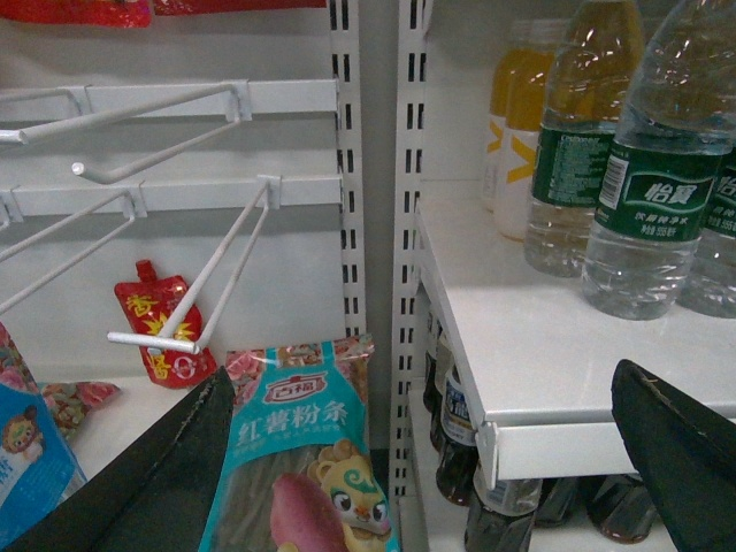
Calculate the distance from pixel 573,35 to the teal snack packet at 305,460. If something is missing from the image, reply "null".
Just about 16.8 inches.
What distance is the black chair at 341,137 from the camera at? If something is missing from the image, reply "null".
null
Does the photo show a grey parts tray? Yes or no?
no
